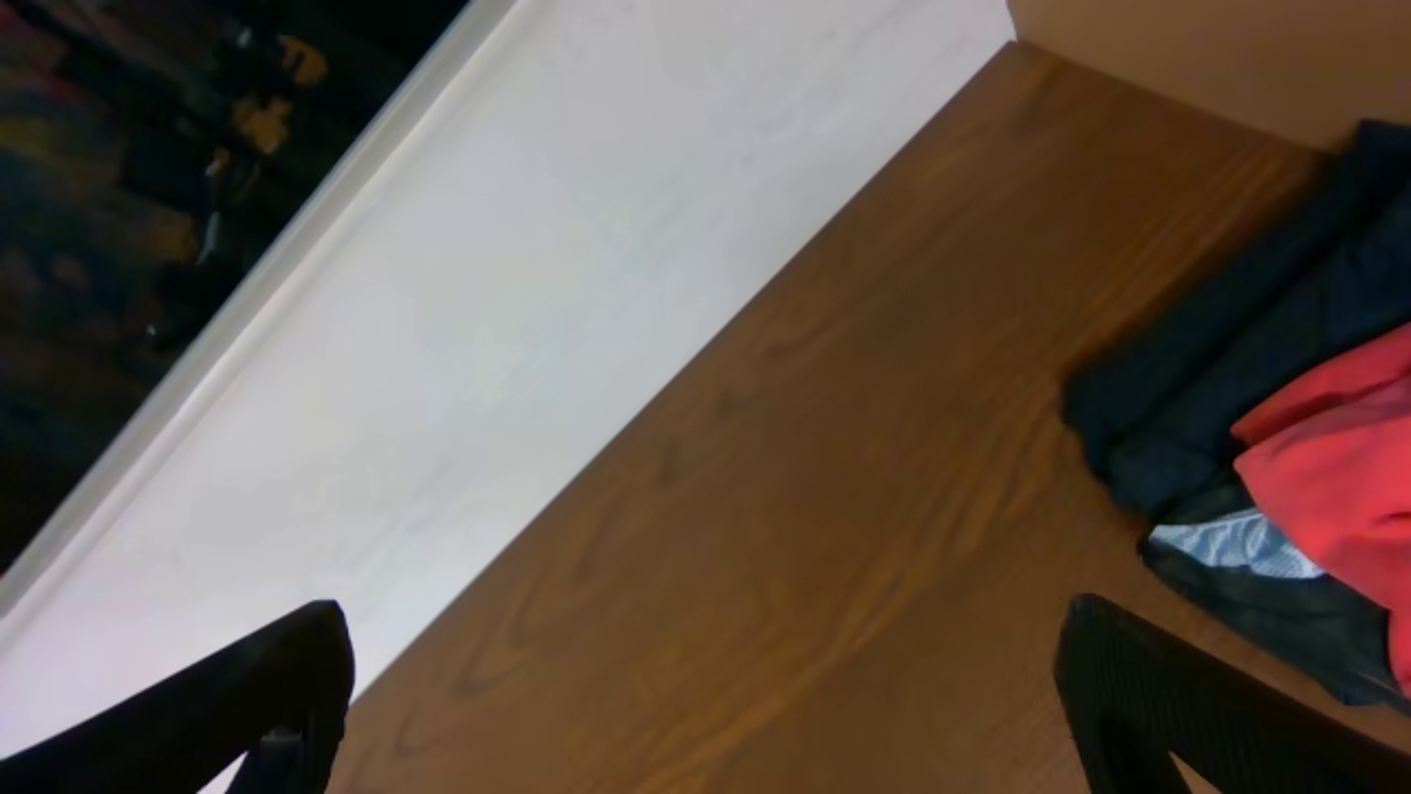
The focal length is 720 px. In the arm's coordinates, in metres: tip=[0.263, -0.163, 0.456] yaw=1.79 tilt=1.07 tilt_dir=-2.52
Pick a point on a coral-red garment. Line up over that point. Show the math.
Coral-red garment: pixel (1345, 477)
Spot straight below the gripper: (1151, 769)
Gap right in the picture ≈ 0.126 m
Gap up in the picture ≈ 0.118 m
Picture right, in the arm's axes = (cos(yaw), sin(yaw)) = (cos(1.79), sin(1.79)) = (-0.217, 0.976)
Picture up, in the arm's axes = (-sin(yaw), cos(yaw)) = (-0.976, -0.217)
Move = gap right * picture right + gap up * picture up = 0.126 * (-0.217, 0.976) + 0.118 * (-0.976, -0.217) = (-0.143, 0.097) m
Target = tip + move = (0.263, -0.163) + (-0.143, 0.097) = (0.120, -0.066) m
Length of the move = sqrt((-0.143)^2 + 0.097^2) = 0.173 m
Lined up already (within 0.02 m)? 0.173 >= 0.02, so no
